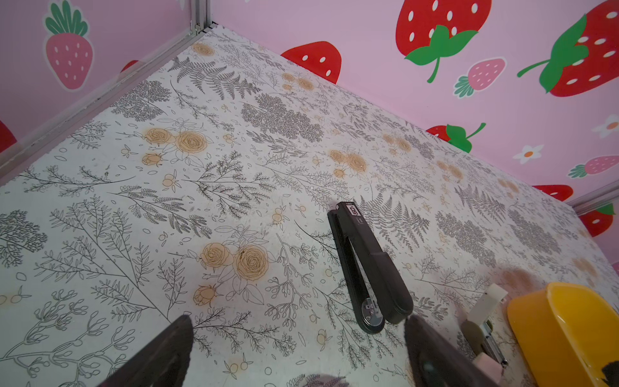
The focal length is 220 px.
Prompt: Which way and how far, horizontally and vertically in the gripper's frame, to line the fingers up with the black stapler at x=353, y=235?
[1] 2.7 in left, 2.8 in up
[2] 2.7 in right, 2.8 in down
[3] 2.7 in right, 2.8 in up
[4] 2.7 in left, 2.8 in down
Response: 2

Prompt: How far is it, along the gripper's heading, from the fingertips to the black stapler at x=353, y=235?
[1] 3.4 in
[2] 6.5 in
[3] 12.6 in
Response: 2

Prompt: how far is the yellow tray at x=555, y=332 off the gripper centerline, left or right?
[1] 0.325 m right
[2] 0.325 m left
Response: 1

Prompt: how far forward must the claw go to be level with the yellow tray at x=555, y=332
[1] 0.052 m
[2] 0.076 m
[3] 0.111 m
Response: 3

